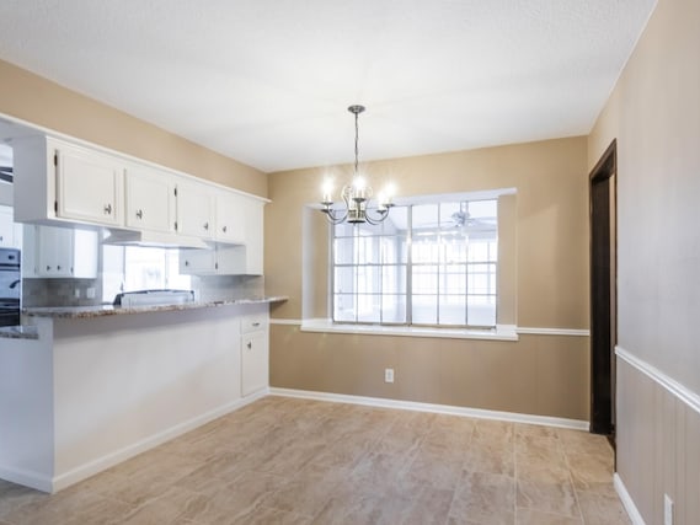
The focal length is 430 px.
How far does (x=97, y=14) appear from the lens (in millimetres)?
2020

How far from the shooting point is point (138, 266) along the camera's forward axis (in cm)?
568

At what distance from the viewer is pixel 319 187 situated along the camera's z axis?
4.83m

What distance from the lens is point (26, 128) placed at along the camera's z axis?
2522 millimetres

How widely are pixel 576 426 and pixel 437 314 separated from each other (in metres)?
1.58

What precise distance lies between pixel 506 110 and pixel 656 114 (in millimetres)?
1355

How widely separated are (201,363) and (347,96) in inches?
105

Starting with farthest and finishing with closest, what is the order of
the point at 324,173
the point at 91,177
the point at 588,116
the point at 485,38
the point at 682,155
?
the point at 324,173, the point at 588,116, the point at 91,177, the point at 485,38, the point at 682,155

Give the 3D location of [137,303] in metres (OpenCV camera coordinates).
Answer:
(-2.00, 0.38, 3.95)

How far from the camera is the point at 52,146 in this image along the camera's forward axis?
2.62 m

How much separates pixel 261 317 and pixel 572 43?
379 cm

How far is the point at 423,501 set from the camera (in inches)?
101

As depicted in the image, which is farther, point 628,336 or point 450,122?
point 450,122

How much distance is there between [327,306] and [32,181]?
317 centimetres

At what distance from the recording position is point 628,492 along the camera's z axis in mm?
2482

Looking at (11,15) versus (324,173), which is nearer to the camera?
(11,15)

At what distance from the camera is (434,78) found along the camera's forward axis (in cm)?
273

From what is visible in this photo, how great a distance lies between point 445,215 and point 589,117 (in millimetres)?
1636

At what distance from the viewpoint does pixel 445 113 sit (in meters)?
3.32

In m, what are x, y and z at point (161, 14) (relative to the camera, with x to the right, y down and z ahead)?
(-0.91, -1.20, 2.03)

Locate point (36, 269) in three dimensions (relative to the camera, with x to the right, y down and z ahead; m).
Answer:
(-4.02, 0.09, 5.32)

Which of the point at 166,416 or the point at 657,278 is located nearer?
the point at 657,278

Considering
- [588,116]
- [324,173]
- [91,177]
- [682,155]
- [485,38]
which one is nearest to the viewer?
[682,155]
